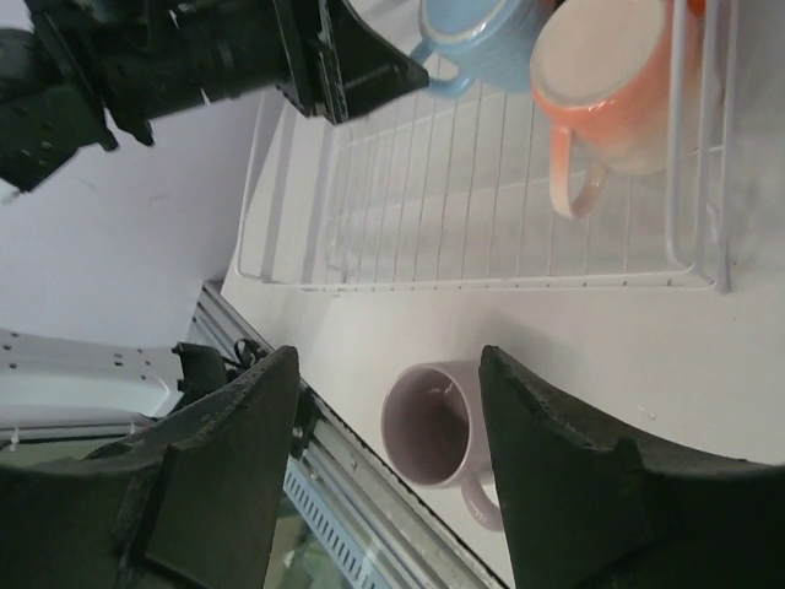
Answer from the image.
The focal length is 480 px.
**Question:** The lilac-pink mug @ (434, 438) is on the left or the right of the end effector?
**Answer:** right

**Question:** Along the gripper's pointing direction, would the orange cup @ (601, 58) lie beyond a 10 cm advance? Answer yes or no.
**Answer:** yes

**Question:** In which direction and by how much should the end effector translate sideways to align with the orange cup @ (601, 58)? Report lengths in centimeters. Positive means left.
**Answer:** -11.0

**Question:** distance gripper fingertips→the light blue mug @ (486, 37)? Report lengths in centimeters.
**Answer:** 25.7

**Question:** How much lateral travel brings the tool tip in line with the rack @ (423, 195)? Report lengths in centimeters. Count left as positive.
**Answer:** -3.3

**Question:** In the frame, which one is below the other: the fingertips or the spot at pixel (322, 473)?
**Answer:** the spot at pixel (322, 473)

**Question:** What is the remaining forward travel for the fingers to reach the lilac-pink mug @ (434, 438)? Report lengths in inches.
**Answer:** 3.1

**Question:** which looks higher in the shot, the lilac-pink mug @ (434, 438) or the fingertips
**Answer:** the fingertips

